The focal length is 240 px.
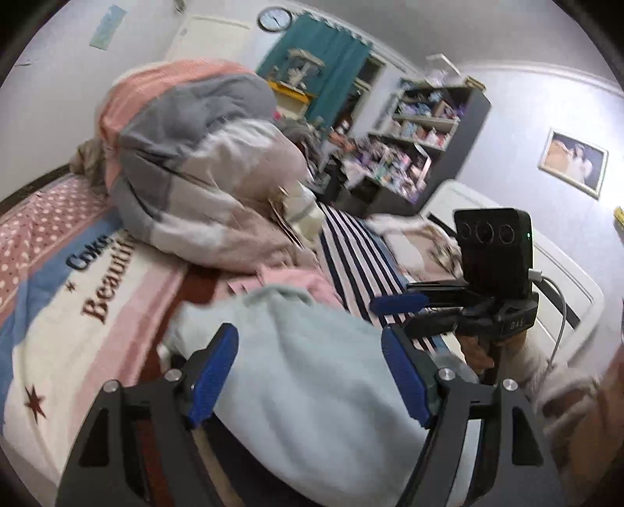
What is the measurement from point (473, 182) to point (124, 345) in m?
2.08

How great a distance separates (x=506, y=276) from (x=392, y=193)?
159.7 cm

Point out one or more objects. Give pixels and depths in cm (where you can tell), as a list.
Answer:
- pale blue small garment (312, 375)
- big bunched duvet (202, 163): 38.9 cm
- cluttered shelf (421, 132): 187.3 cm
- striped sheet (358, 253): 104.4 cm
- bedspread (59, 312)

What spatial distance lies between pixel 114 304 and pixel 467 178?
6.976 ft

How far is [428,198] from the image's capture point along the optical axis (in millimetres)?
1687

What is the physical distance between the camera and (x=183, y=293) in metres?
0.40

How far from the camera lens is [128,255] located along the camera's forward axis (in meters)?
0.39

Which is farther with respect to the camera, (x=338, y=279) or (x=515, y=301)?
(x=338, y=279)

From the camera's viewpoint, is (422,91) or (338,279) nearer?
(338,279)

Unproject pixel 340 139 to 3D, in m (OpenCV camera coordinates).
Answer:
(0.377, -1.590, 2.762)

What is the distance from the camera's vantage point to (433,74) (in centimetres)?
175.9

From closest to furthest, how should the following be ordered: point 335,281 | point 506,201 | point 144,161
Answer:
point 144,161 < point 335,281 < point 506,201

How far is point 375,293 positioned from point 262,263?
0.44 meters

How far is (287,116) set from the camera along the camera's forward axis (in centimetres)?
239.1

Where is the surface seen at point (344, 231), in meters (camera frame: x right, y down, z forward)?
(0.169, -0.161, 1.204)

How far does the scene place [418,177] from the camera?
1.89 metres

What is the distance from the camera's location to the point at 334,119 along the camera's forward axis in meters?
2.53

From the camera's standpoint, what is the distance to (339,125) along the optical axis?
8.915 ft
